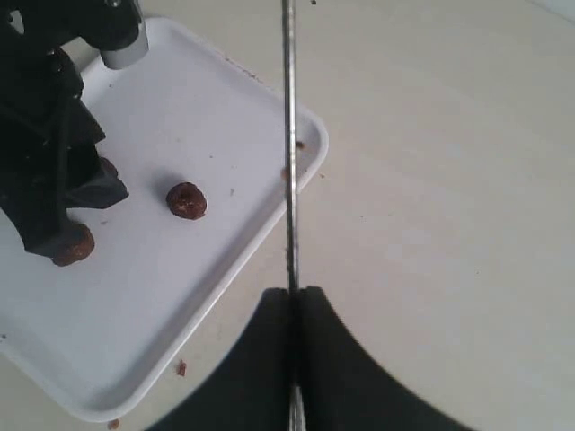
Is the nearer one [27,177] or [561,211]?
[27,177]

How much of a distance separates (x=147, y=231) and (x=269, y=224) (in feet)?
0.287

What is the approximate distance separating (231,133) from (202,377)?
17.6 centimetres

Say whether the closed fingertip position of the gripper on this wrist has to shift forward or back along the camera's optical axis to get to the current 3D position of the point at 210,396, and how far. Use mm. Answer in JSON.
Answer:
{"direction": "back", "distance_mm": 51}

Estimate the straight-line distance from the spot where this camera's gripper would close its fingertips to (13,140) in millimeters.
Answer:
170

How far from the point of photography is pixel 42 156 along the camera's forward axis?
0.215 meters

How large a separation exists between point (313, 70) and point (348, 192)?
109 millimetres

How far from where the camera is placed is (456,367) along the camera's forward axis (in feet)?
0.967

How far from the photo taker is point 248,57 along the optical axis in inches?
14.41

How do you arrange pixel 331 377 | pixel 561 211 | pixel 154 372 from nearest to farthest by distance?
pixel 331 377 < pixel 154 372 < pixel 561 211

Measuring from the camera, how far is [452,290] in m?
0.311

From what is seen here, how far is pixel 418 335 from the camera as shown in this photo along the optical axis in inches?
11.84

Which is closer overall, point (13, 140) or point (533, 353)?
point (13, 140)

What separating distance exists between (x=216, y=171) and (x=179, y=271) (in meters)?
0.079

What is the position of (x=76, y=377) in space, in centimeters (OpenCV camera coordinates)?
(-13.4, 11.5, 28.7)

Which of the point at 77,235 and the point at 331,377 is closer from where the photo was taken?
the point at 331,377

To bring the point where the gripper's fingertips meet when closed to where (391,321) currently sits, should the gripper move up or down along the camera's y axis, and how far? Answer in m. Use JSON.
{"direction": "down", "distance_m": 0.050}

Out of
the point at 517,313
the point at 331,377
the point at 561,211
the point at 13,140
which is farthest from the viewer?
the point at 561,211

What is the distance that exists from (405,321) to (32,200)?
237mm

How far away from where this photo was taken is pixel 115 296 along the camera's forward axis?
303mm

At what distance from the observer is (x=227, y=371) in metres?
0.077

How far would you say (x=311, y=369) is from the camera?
0.260ft

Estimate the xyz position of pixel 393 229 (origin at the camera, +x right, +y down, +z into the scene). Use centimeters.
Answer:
(7.9, 2.2, 32.3)

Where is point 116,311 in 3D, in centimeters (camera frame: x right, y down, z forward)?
(-11.4, 7.6, 30.0)

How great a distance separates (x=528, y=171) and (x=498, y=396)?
164 millimetres

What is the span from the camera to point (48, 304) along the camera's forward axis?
300mm

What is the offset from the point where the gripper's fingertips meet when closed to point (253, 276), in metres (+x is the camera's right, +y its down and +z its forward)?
(-0.024, 0.021, 0.191)
